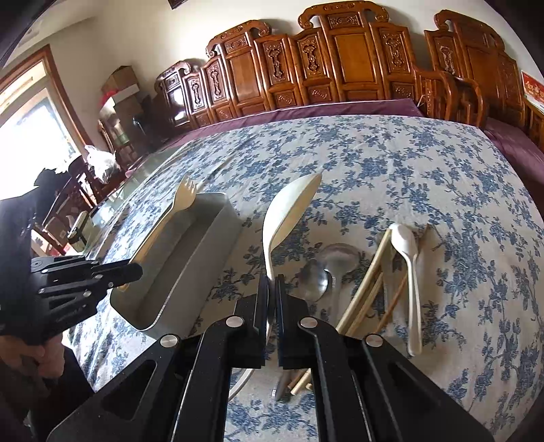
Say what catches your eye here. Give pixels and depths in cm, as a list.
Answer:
- tablecloth [425, 163]: 27.4 cm
- small spoon [408, 262]: 17.1 cm
- big spoon [286, 218]: 13.3 cm

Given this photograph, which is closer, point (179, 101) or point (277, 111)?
point (277, 111)

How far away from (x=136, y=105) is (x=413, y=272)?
89.47 inches

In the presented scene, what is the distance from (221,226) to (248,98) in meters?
1.263

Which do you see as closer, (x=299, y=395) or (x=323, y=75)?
(x=299, y=395)

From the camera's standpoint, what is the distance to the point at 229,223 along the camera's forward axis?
266 mm

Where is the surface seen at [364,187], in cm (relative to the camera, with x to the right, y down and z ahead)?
(13.7, -6.2, 28.1)

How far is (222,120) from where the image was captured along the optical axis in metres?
1.358

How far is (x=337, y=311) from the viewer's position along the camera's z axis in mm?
179

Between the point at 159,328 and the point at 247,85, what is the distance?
140.6 centimetres

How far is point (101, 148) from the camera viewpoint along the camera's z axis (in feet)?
4.661

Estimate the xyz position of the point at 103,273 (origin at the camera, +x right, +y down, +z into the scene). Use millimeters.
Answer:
(-148, 39, 139)

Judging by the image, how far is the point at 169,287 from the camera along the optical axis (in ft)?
0.858

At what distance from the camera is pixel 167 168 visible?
2.075ft

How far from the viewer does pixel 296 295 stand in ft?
0.672

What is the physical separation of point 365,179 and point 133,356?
0.422 m

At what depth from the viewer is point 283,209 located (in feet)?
0.443

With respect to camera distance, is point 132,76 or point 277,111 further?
point 132,76
